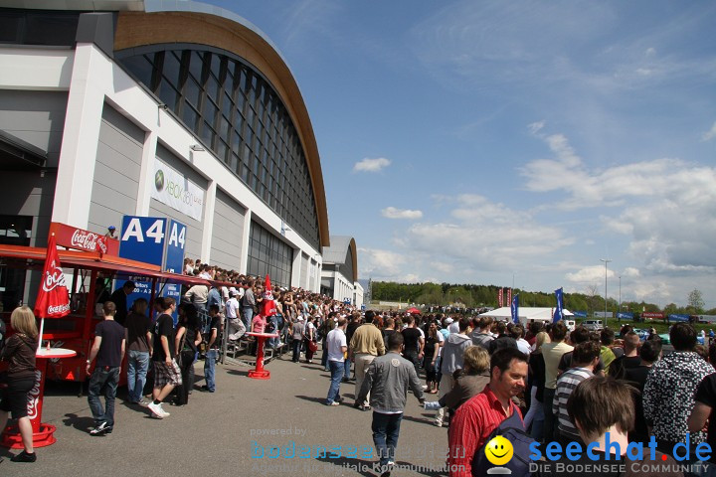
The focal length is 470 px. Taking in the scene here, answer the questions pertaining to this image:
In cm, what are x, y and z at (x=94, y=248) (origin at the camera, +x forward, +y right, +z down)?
(884, -496, 20)

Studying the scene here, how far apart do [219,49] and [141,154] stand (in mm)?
9426

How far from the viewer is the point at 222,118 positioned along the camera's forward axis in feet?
74.3

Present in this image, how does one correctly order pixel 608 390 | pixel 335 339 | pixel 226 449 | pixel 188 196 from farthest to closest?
1. pixel 188 196
2. pixel 335 339
3. pixel 226 449
4. pixel 608 390

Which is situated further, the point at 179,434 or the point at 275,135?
the point at 275,135

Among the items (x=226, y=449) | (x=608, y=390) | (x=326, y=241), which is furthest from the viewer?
(x=326, y=241)

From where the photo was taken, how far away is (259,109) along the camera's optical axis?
29.4 m

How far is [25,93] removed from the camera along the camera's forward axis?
39.5 feet

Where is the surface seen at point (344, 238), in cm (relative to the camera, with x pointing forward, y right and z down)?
(6788, -194, -7)

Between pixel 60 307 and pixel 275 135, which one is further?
pixel 275 135

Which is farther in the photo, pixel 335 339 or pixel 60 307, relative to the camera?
pixel 335 339

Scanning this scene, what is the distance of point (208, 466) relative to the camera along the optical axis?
18.1ft

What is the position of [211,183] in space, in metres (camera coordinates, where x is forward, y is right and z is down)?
(20.48, -6.41, -2.41)

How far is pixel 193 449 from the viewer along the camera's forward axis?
6.08 m

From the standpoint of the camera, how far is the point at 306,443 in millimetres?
6785

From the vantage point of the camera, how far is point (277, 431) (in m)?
7.21

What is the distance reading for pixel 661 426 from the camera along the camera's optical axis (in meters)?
4.07

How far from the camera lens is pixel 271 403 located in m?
9.14

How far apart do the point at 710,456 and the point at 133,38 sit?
15426 mm

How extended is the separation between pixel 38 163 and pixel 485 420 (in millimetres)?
12669

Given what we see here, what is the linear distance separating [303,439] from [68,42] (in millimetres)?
11897

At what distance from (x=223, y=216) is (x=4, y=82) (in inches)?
440

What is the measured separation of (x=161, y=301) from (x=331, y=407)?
3.93 meters
